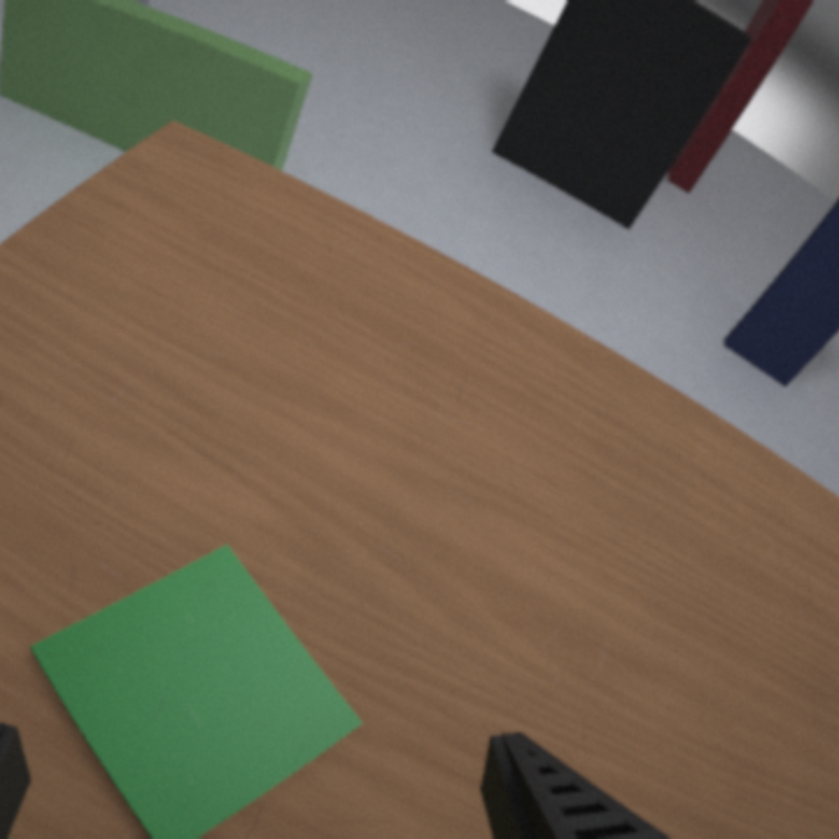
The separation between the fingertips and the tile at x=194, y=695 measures 0.087 meters.
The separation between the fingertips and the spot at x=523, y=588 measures 0.168 meters.
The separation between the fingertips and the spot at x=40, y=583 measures 0.119 meters.
